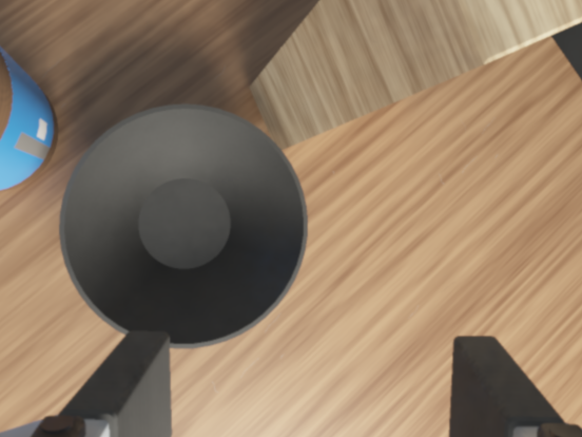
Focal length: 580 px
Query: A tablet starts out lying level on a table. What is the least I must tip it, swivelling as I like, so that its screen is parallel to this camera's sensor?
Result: 13°
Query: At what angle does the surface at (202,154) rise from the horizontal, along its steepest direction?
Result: 52°
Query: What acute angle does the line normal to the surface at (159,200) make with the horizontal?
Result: 90°
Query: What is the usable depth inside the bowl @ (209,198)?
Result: 40 millimetres
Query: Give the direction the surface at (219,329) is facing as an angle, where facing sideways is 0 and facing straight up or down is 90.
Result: 31°
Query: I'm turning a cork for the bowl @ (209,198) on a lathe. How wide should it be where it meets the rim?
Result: 103 millimetres
